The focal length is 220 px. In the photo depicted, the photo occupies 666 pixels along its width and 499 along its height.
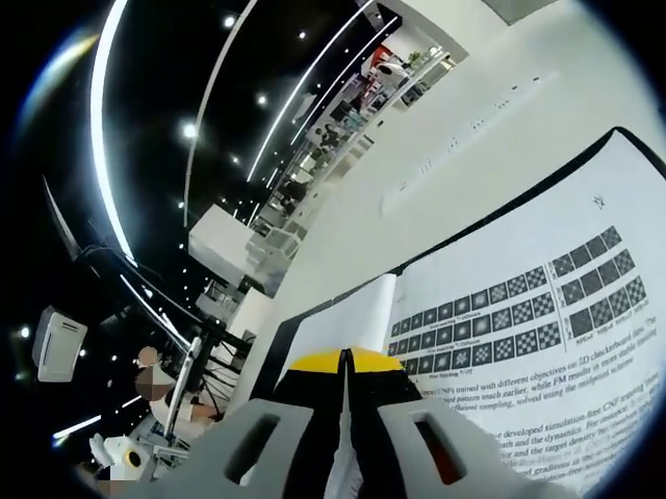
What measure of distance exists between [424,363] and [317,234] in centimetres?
53.6

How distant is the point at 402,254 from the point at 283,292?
42.4cm

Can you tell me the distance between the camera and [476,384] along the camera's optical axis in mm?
62

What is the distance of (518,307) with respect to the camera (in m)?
0.065

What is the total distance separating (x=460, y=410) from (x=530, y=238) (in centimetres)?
8.2

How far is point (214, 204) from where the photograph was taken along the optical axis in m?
4.317

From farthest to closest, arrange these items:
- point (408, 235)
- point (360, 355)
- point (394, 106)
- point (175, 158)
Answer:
point (175, 158) → point (394, 106) → point (408, 235) → point (360, 355)

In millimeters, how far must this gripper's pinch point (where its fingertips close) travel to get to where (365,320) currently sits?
37

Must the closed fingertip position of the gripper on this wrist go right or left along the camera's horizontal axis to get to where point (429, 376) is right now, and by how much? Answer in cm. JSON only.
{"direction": "right", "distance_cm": 3.6}

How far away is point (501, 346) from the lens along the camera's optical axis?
0.063 m

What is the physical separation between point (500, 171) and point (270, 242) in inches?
137.96

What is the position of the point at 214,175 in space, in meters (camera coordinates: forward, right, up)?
(3.670, -2.532, 1.584)

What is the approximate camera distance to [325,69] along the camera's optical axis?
409.1 cm

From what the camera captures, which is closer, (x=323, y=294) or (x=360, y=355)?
(x=360, y=355)

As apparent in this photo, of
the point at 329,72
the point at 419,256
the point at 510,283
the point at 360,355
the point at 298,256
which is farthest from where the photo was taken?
the point at 329,72

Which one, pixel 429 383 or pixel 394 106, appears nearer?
pixel 429 383

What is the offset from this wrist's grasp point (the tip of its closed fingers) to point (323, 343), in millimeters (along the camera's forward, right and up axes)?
(73, -22, -24)

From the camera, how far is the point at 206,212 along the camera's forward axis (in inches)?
163.44

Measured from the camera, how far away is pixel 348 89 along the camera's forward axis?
377.4cm

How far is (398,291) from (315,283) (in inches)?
8.80

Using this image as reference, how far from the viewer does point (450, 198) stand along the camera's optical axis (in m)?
0.169

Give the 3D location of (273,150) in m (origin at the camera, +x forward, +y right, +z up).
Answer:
(4.738, -1.659, 2.530)

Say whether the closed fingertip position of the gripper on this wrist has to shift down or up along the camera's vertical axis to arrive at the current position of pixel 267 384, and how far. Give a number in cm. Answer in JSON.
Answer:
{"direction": "down", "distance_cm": 12.7}

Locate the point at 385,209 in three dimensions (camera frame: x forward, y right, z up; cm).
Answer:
(28.3, 5.8, 5.9)

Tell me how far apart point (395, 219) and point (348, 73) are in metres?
6.112

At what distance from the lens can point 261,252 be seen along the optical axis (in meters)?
3.695

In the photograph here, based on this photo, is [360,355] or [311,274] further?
[311,274]
